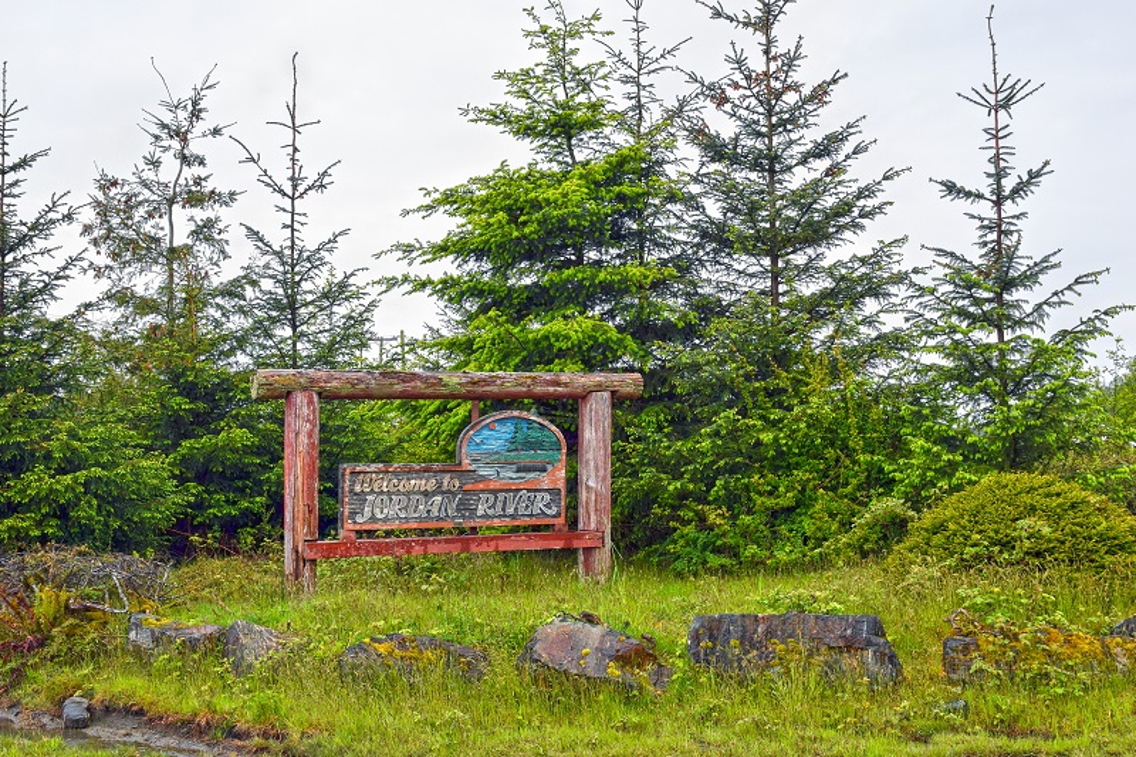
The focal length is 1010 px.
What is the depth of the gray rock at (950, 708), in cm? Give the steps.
Opposite edges: (937, 708), (969, 708)
Actual size ≈ 23.7 cm
Size in pixels = 969 - 937 = 32 px
Depth = focal length * actual size / size in pixels = 1010 * 23.7 / 32 = 748.0 cm
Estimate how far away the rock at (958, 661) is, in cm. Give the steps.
Opposite edges: (960, 635), (960, 681)
Actual size ≈ 36.6 cm
Size in pixels = 681 - 635 = 46 px
Depth = focal length * actual size / size in pixels = 1010 * 36.6 / 46 = 803.6 cm
